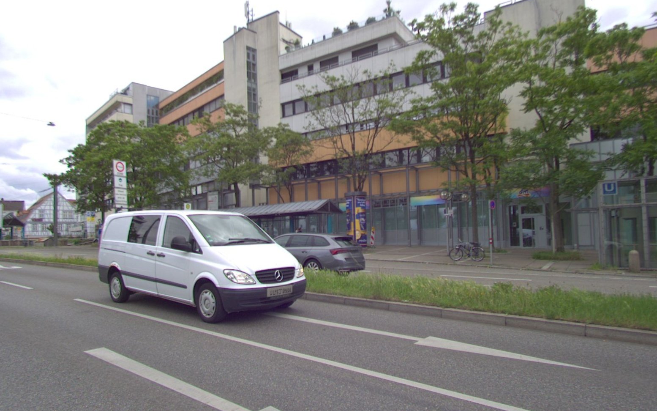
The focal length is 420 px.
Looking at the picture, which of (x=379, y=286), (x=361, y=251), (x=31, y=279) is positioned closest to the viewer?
(x=379, y=286)

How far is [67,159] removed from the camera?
4179 cm

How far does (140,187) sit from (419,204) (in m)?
27.7

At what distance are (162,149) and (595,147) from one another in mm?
36772

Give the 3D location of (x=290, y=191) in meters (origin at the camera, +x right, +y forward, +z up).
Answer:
(-3.37, 37.21, 1.21)

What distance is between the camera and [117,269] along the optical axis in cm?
838

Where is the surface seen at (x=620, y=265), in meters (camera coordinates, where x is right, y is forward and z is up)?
(11.49, 17.23, -2.32)

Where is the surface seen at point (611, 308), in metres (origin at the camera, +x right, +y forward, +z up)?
(3.94, 6.07, -1.40)

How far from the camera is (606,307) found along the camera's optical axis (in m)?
6.08

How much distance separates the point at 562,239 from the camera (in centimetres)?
2650

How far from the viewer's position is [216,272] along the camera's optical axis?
706 cm

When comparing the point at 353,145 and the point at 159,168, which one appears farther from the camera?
the point at 159,168

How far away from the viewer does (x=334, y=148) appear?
41.3 metres

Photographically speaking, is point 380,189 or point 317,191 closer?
point 380,189

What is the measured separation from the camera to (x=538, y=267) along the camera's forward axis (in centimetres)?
1846

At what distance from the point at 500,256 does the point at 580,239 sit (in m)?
9.54

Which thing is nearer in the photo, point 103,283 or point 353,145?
point 103,283

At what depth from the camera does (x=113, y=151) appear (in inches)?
1523

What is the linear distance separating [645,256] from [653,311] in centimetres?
1380

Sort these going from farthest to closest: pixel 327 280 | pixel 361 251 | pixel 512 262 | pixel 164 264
pixel 512 262 → pixel 361 251 → pixel 327 280 → pixel 164 264

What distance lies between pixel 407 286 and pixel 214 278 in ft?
12.5

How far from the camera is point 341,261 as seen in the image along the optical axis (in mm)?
12124

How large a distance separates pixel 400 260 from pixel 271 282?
18.9ft
